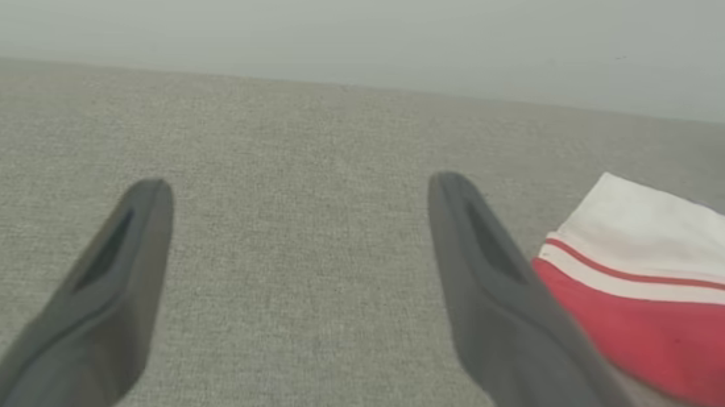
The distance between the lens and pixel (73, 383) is 0.070 m.
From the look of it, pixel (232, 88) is 0.442 m from the camera.
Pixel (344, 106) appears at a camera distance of 0.433 m.
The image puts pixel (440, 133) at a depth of 0.416 m.
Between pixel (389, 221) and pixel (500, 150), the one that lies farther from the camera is pixel (500, 150).
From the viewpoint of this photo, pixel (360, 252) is 0.305 m away.
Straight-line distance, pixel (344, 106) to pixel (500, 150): 0.107 m.
